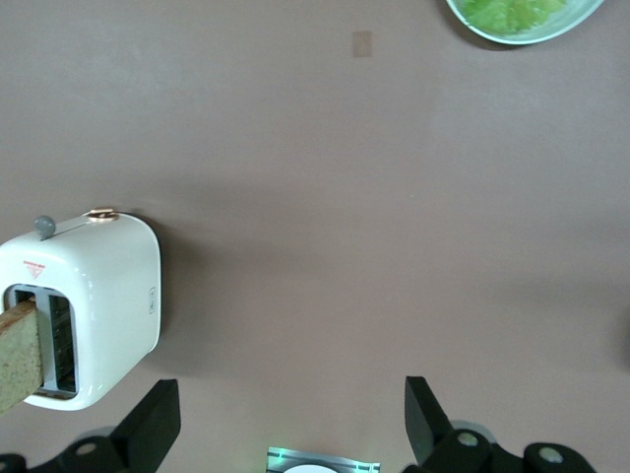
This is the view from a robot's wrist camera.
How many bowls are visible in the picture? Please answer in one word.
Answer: One
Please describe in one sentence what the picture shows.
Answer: The picture shows a white toaster with a slice of bread in it on a plain greyish-beige surface, with part of a bowl of green leafy food at the top right, black gripper parts along the bottom and a partly visible object with a teal edge between them.
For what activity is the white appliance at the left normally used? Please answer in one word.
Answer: Toasting
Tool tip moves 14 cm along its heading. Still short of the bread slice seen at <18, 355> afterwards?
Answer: Yep
